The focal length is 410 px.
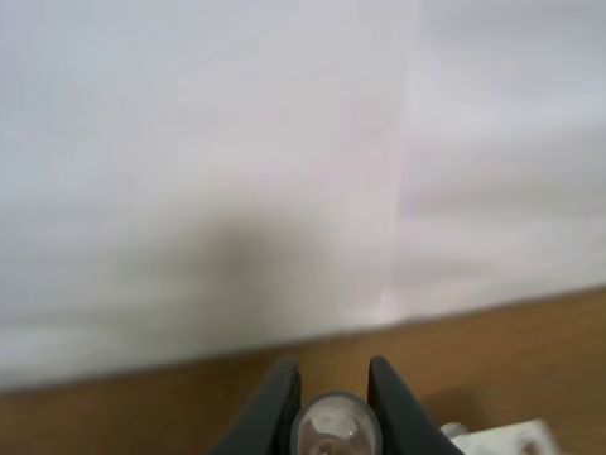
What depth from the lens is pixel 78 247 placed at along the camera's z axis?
0.306 m

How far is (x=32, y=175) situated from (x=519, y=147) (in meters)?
0.326

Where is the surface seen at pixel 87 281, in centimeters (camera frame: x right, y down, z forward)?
(-16.8, 4.2, 33.2)

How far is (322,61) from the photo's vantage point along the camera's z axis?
22.9 cm

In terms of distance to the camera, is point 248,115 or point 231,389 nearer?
point 248,115

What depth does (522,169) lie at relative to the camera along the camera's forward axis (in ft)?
1.000

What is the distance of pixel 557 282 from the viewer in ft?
1.394

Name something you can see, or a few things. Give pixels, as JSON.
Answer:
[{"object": "test tube", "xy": [333, 429]}]

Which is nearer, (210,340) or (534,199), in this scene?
(534,199)

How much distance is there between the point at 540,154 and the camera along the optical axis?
0.973ft

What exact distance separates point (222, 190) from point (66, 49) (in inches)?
4.55

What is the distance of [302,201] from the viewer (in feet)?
0.986

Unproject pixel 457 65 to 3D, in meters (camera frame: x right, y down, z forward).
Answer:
(0.093, -0.098, 0.239)

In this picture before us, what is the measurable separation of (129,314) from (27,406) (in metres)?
0.148

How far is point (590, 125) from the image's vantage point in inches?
11.13

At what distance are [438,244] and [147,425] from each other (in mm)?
309

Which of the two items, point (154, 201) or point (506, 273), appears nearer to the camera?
point (154, 201)

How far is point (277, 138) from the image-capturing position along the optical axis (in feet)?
0.856
